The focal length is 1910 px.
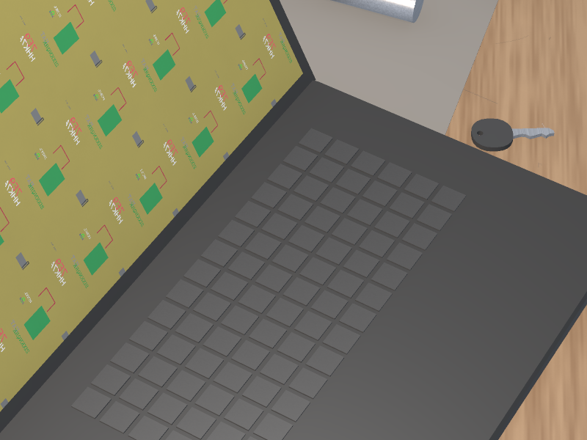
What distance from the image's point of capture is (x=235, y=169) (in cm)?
119.2

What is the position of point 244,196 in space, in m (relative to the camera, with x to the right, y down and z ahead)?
(-0.030, -0.014, 1.175)

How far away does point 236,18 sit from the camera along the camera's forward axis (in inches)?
46.87

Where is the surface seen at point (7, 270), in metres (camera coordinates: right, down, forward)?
(-0.157, 0.028, 1.048)

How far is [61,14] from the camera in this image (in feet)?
3.530

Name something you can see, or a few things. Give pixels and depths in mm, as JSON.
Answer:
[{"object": "laptop", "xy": [254, 242], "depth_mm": 1148}]

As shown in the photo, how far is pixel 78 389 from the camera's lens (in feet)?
3.506

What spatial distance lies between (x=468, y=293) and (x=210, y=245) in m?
0.157

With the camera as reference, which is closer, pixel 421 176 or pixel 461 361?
pixel 461 361

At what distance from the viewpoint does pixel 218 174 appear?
3.873ft

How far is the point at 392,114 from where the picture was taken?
4.035 ft

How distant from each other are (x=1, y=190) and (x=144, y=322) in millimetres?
121

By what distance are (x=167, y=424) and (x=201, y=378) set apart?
0.122 ft

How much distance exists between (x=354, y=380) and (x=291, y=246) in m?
0.107

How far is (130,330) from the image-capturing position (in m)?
1.099

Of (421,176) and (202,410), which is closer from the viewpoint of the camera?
(202,410)

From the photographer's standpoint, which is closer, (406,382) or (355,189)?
(406,382)

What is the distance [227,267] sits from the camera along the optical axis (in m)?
1.135
